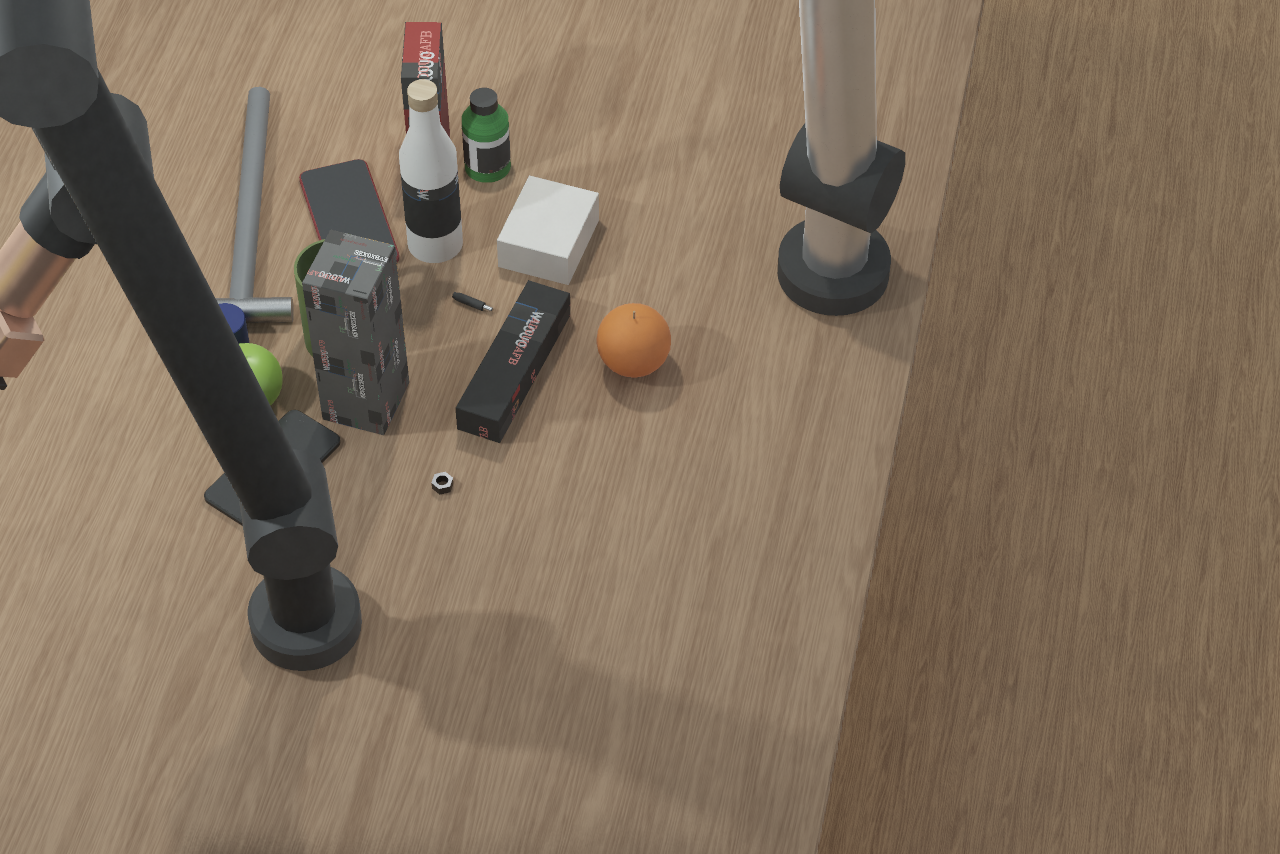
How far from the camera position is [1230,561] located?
336.8 centimetres

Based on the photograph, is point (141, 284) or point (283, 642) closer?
point (141, 284)

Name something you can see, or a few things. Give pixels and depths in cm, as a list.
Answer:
- box (357, 331): 249.5 cm
- phone (346, 201): 280.7 cm

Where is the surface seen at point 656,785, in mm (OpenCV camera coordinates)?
(15, 332, 2371)

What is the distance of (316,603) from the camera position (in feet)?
7.879

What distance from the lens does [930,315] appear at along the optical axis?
362.5cm

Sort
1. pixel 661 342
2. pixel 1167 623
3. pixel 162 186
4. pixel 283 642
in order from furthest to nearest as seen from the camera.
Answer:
pixel 1167 623 > pixel 162 186 > pixel 661 342 > pixel 283 642

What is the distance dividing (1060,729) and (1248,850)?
10.65 inches

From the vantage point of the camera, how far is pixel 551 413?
263.8 cm

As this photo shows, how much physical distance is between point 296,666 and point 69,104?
0.765 m

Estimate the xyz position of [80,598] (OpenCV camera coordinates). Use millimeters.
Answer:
(-544, 167, 2495)

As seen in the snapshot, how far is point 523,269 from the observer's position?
108.21 inches

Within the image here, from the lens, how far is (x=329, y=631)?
7.977 ft

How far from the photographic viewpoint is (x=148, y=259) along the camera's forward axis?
6.526 ft

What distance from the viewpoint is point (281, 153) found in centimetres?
286.2

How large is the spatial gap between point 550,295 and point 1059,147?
54.22 inches

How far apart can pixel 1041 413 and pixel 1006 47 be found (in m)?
0.718

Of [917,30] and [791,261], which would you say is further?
[917,30]
